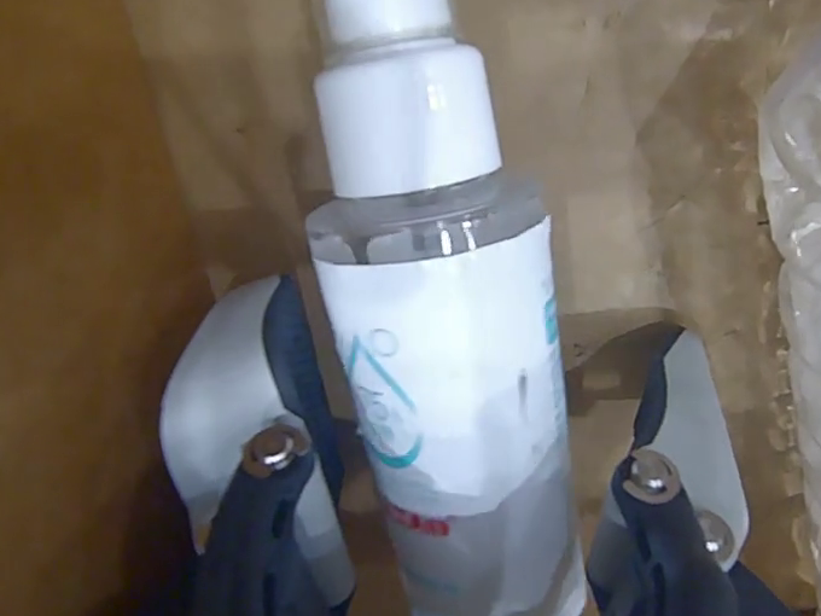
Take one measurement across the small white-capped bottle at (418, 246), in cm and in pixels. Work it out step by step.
Real size ≈ 4.0 cm
Opposite edges: (318, 275), (546, 211)
Size in pixels = √((546 - 318)² + (275 - 211)²) = 237 px
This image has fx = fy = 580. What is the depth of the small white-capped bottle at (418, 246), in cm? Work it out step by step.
Depth = focal length × real size / size in pixels = 580 × 4.0 / 237 = 9.8 cm
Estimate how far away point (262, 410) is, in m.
0.097
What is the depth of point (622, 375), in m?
0.149
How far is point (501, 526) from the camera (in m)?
0.111
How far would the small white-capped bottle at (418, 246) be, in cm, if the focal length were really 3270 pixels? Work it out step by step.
Depth = focal length × real size / size in pixels = 3270 × 4.0 / 237 = 55.2 cm
